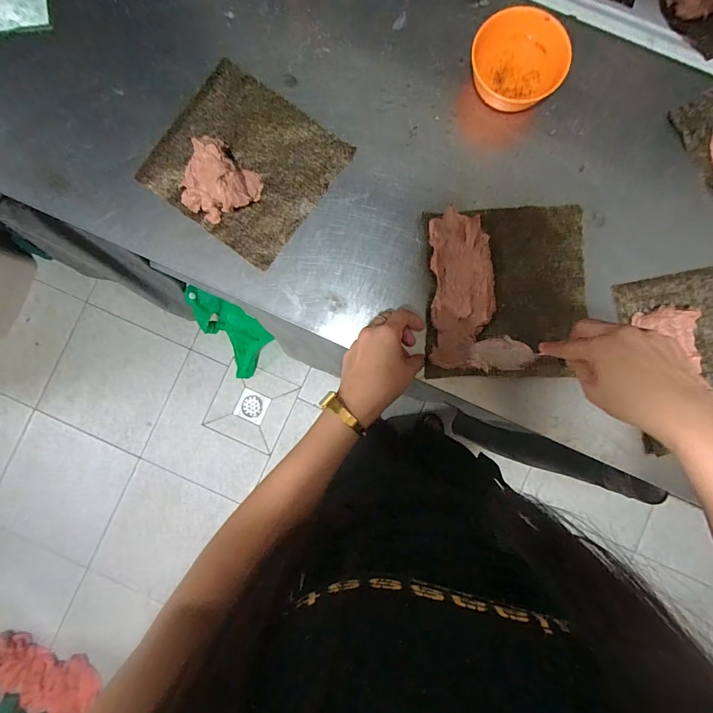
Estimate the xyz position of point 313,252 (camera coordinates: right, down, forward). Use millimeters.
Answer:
(-52, -125, 458)

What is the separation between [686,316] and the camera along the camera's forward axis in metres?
0.423

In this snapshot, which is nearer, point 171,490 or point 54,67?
point 54,67

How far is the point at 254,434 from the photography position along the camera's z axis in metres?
1.266

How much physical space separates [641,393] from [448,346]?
0.192 meters

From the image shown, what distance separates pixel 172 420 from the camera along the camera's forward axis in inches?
50.22

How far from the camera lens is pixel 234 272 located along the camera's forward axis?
1.492 ft

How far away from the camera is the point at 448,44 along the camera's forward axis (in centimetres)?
46.8

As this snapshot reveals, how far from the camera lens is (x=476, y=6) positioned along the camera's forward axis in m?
0.465

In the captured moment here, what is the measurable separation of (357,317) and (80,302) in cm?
124.7

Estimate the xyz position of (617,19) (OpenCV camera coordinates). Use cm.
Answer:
(32.2, -41.6, 46.9)

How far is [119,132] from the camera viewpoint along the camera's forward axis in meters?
0.453

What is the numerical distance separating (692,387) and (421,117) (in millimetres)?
402

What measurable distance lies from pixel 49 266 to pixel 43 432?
0.562 meters

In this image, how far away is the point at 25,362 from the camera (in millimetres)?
1263

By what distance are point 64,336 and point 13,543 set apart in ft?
2.370

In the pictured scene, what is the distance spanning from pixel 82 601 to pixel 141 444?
57.0 cm

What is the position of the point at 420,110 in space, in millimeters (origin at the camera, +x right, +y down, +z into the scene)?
(78, -300, 465)

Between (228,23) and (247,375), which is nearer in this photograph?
(228,23)

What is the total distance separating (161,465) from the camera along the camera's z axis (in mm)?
1260
